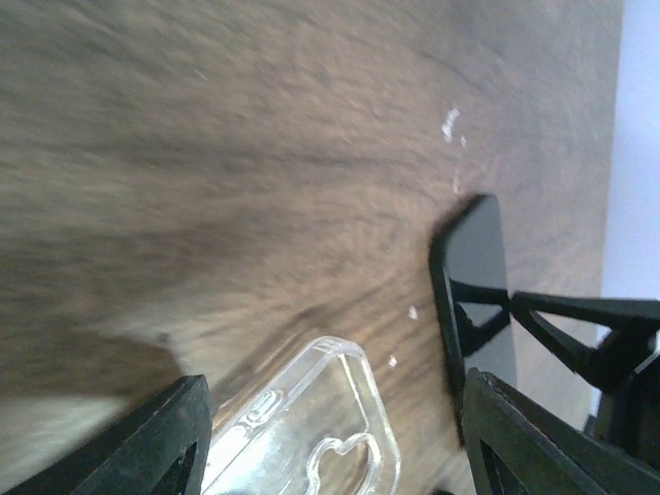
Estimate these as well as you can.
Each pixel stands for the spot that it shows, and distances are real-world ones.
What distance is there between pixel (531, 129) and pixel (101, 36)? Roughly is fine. 275 millimetres
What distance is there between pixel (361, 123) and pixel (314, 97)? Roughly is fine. 24 millimetres
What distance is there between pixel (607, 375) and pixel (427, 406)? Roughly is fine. 124 millimetres
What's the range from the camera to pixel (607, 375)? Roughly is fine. 237 millimetres
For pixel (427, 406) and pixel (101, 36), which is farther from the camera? pixel (427, 406)
